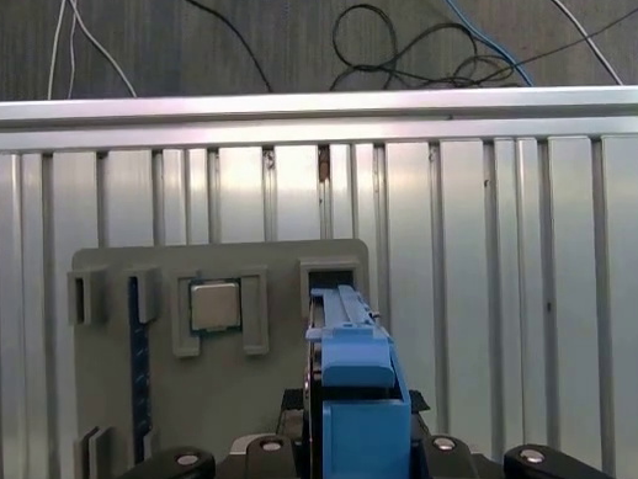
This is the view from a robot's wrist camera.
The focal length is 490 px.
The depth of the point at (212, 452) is 0.34 metres.
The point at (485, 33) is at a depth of 1.20 metres.
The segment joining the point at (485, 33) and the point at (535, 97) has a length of 0.98 metres.
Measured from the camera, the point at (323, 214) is 0.35 metres away.
